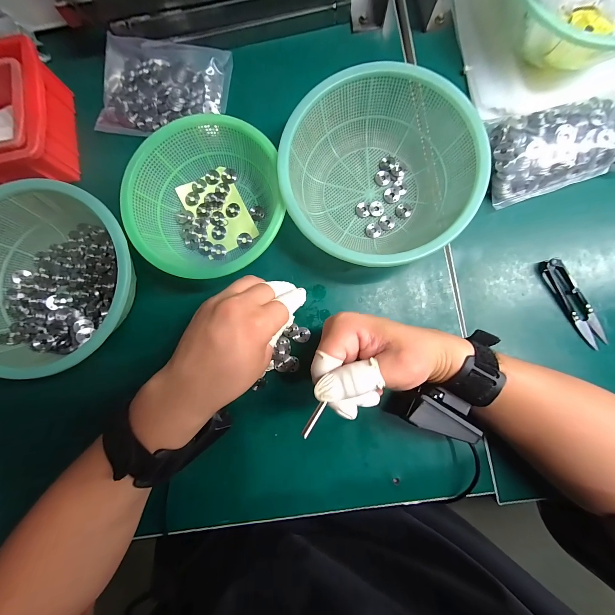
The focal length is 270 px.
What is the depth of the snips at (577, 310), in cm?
28.2
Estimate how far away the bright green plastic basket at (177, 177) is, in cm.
28.1
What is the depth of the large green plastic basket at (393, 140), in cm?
27.2
